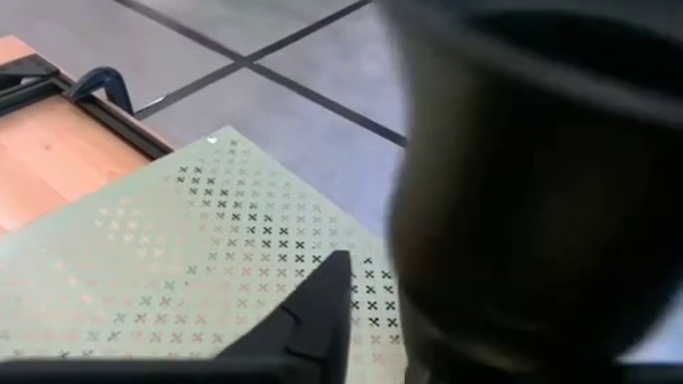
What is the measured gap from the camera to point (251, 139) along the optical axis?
187.5cm

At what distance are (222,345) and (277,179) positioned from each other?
13.6 centimetres

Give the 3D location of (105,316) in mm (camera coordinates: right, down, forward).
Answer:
(-135, 72, 249)

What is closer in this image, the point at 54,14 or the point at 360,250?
the point at 360,250

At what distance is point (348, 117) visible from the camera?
206.0 centimetres

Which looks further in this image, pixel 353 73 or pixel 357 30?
pixel 357 30

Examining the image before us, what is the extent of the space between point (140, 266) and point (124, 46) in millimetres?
2380

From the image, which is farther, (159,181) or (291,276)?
(159,181)

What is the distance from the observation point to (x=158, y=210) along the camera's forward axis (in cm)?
30.6

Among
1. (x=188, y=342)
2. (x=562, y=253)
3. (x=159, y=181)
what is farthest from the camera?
(x=159, y=181)

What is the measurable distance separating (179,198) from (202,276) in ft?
0.23

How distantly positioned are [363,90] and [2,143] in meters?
1.83

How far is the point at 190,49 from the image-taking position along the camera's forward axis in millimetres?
2323

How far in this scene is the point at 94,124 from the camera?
1.858ft

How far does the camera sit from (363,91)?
2206 mm

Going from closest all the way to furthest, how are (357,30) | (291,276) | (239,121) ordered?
(291,276) < (239,121) < (357,30)

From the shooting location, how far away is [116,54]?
2218 mm

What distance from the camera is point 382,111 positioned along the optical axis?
2.10 m

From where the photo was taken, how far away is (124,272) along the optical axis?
0.27m

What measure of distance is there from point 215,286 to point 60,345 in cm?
8.6

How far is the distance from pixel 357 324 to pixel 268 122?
1.77 metres

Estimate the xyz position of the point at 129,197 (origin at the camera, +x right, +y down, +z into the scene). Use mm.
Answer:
(-151, 4, 311)

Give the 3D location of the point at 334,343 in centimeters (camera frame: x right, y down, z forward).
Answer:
(-0.1, 2.4, 7.1)
